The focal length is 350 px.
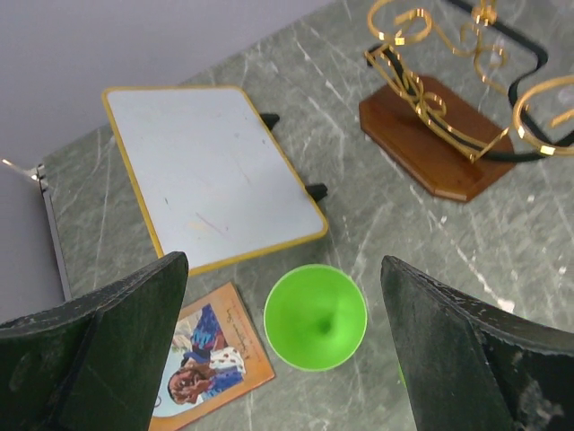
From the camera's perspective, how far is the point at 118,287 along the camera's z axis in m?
0.101

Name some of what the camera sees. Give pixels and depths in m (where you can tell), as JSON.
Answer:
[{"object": "green wine glass", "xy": [314, 316]}, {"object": "picture card", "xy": [207, 355], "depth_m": 0.440}]

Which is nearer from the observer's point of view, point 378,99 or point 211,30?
point 378,99

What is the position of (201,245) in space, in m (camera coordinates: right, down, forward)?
(-0.090, 0.030, 0.375)

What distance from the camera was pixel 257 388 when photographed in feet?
1.385

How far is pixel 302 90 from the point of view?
0.578m

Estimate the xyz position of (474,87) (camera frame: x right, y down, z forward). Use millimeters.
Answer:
(283, -195, 521)

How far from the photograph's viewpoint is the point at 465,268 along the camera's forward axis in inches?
16.92

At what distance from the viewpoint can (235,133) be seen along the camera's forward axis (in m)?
0.502

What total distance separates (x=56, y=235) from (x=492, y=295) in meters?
0.643

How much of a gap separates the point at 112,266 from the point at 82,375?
1.634ft

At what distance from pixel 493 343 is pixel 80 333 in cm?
8.4

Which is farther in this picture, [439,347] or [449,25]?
[449,25]

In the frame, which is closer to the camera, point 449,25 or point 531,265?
point 531,265

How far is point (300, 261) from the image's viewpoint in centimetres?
47.1

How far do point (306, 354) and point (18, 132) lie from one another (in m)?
0.586

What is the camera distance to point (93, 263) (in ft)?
1.731

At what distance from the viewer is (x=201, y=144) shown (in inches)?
18.33
